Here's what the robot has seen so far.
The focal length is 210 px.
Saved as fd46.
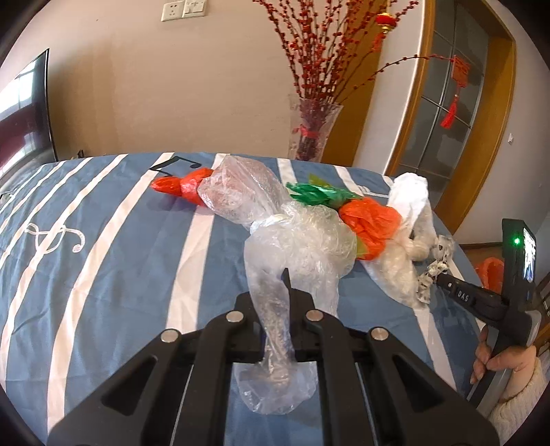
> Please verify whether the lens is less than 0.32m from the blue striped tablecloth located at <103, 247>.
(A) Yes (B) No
A
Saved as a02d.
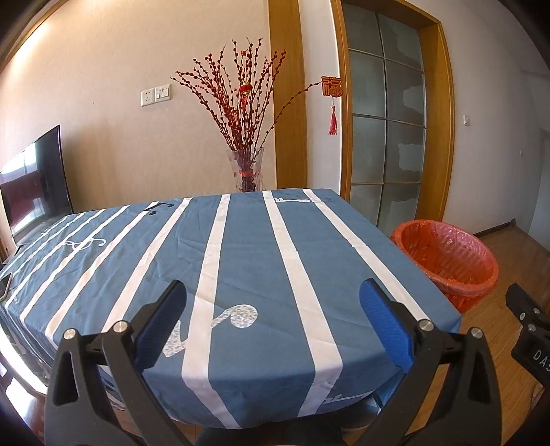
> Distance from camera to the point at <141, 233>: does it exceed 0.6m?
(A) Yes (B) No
B
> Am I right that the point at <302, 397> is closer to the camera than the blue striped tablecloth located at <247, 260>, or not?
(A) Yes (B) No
A
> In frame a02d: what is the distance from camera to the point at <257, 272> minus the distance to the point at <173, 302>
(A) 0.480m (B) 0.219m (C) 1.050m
B
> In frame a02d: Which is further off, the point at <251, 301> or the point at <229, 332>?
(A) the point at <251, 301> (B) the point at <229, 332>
A
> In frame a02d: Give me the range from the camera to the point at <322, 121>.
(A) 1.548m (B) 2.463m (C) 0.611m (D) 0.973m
D
